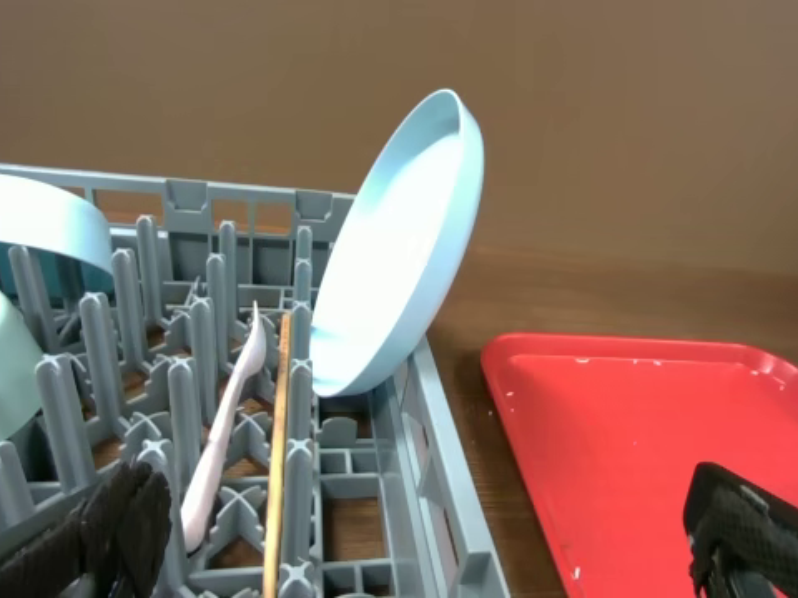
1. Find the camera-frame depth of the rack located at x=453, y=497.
18.7cm
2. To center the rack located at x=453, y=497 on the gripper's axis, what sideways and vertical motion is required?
0.9cm right, 7.1cm down
